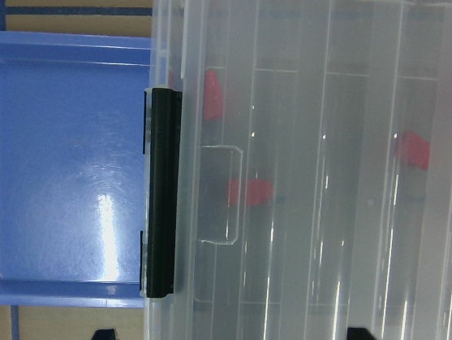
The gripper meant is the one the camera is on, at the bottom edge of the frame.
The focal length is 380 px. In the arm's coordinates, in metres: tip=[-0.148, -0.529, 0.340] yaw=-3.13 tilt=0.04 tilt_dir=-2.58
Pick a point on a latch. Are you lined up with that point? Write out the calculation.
Latch: pixel (161, 191)
Spot straight below the gripper: (205, 218)
Offset right in the image ≈ -0.042 m
Offset up in the image ≈ 0.048 m
Image right, in the arm's axes = (cos(yaw), sin(yaw)) = (cos(-3.13), sin(-3.13)) = (-1.000, -0.012)
Image up, in the arm's axes = (-sin(yaw), cos(yaw)) = (0.012, -1.000)
Move = offset right × image right + offset up × image up = -0.042 × (-1.000, -0.012) + 0.048 × (0.012, -1.000) = (0.043, -0.047) m
New position = tip + move = (-0.148, -0.529) + (0.043, -0.047) = (-0.105, -0.576) m
Length of the move = √(0.043² + (-0.047)²) = 0.064 m
Lined up (within 0.02 m)? 0.064 ≥ 0.02, so no
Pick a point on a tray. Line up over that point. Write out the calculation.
Tray: pixel (64, 171)
Spot straight below the gripper: (205, 218)
Offset right in the image ≈ -0.181 m
Offset up in the image ≈ 0.064 m
Image right, in the arm's axes = (cos(yaw), sin(yaw)) = (cos(-3.13), sin(-3.13)) = (-1.000, -0.012)
Image up, in the arm's axes = (-sin(yaw), cos(yaw)) = (0.012, -1.000)
Move = offset right × image right + offset up × image up = -0.181 × (-1.000, -0.012) + 0.064 × (0.012, -1.000) = (0.182, -0.062) m
New position = tip + move = (-0.148, -0.529) + (0.182, -0.062) = (0.034, -0.591) m
Length of the move = √(0.182² + (-0.062)²) = 0.192 m
Lined up before the move (within 0.02 m)? 0.192 ≥ 0.02, so no
